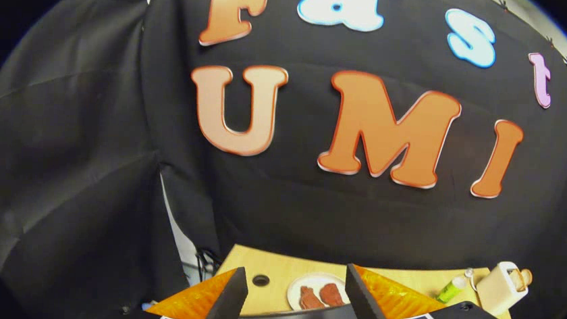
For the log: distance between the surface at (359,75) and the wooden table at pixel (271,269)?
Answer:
Estimated: 0.732 metres.
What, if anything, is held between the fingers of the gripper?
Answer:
Nothing
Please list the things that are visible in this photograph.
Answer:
The photograph shows colourful letters on a black cloth, a light wooden surface, a white plate with brown pieces, a white object with a wooden knob, a small green object, and black and orange gripper fingers.
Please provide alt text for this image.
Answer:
A gripper's view of a light wooden surface with a plate of brown pieces, in front of a black cloth decorated with colourful letters.
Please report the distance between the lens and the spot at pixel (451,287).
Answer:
Somewhere near 0.378 metres.
